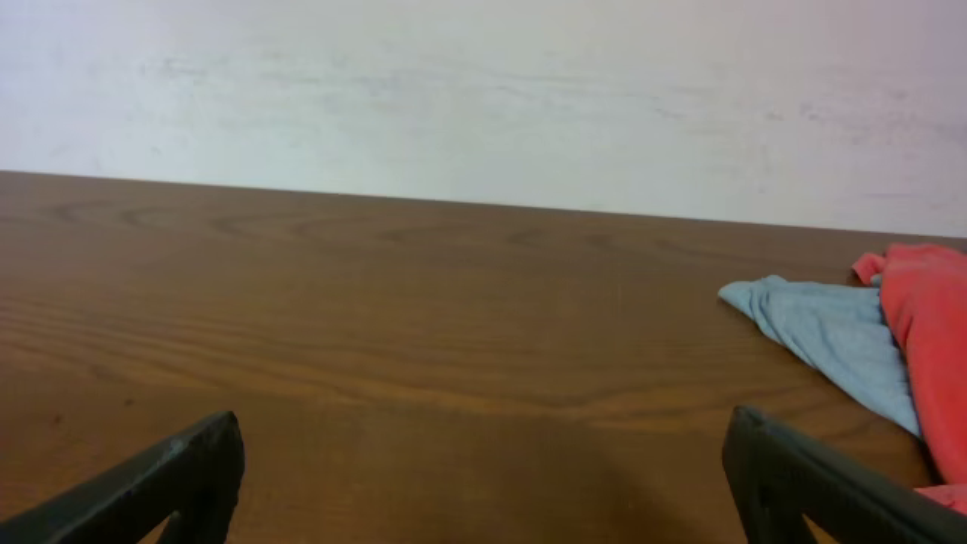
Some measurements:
In camera coordinates, the fabric @ 821,318 has a depth of 0.380 m.
With respect to the gripper tips, the lateral displacement of the fabric @ 821,318 is 0.265 m to the right.
